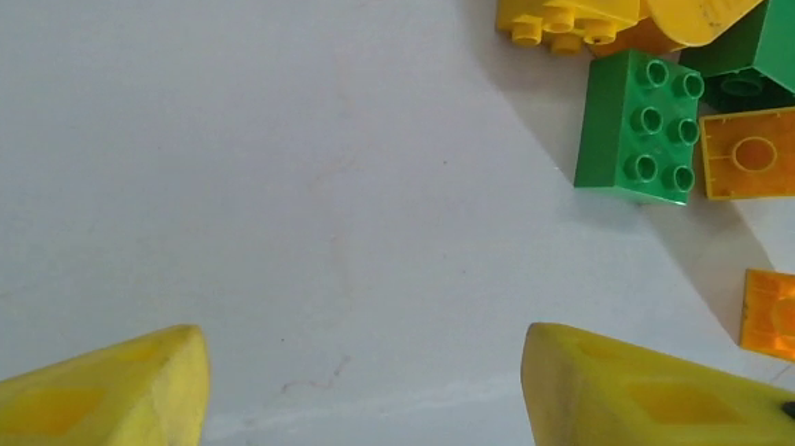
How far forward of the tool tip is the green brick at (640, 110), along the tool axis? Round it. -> About 9 cm, forward only.
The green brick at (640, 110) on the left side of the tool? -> no
